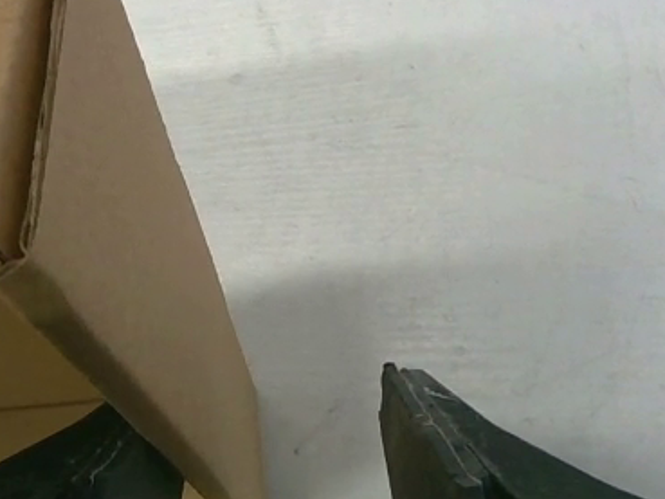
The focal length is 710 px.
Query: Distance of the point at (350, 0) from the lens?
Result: 27.6 cm.
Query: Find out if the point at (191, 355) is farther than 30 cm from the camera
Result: No.
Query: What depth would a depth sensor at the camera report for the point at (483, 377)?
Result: 23.1 cm.
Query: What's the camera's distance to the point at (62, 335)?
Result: 8.9 cm.
